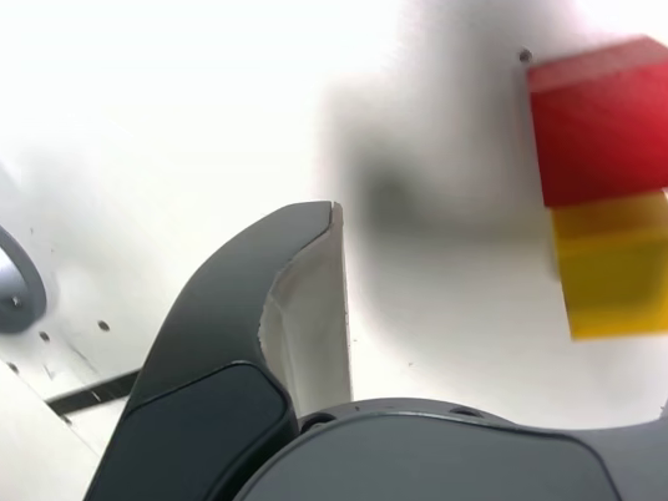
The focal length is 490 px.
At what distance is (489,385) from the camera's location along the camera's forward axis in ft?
0.866

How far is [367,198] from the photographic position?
227mm

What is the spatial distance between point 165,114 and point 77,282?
151 millimetres

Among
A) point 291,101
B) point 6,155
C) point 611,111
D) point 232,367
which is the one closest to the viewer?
point 232,367

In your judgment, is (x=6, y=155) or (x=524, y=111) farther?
(x=6, y=155)

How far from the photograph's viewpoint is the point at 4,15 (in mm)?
234

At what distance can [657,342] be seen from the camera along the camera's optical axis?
22.1 centimetres

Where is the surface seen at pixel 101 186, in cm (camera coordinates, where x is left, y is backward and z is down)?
(13.0, -27.3, -3.6)

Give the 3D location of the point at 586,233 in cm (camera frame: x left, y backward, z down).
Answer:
(-8.8, -16.9, -0.6)

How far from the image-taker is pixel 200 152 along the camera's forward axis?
9.51 inches

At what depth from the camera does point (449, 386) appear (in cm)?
27.3

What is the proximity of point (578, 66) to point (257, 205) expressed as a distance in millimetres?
154

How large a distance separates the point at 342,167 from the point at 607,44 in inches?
4.43

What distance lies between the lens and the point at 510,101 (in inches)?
7.39

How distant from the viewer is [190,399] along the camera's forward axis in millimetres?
70

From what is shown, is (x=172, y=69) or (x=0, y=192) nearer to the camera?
(x=172, y=69)

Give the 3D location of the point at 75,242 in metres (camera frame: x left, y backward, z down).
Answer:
(0.161, -0.303, -0.005)

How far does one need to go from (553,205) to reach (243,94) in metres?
0.139

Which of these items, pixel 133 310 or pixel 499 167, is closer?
pixel 499 167

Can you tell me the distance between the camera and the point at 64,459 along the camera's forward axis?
0.467m

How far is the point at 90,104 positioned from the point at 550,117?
21.6 centimetres

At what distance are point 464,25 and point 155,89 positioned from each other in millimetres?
143

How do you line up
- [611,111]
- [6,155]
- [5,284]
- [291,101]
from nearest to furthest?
[611,111] < [291,101] < [6,155] < [5,284]
